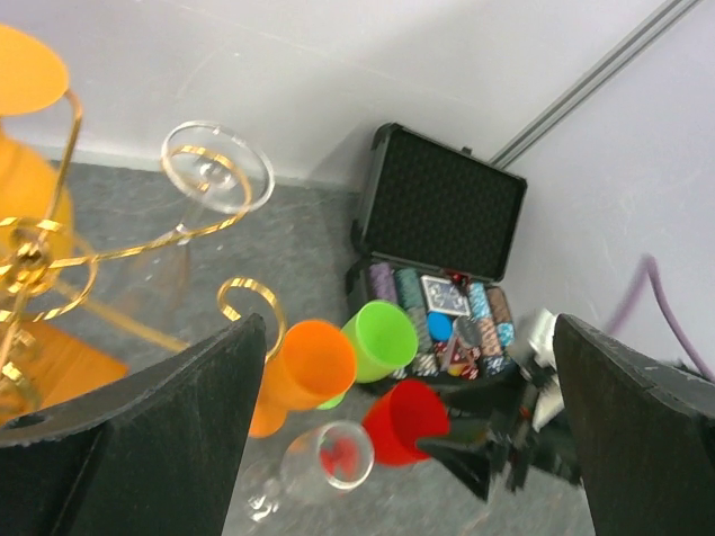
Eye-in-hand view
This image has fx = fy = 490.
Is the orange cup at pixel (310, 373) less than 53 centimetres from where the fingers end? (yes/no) yes
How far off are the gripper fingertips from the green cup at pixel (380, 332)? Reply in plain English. Close to 43.3 centimetres.
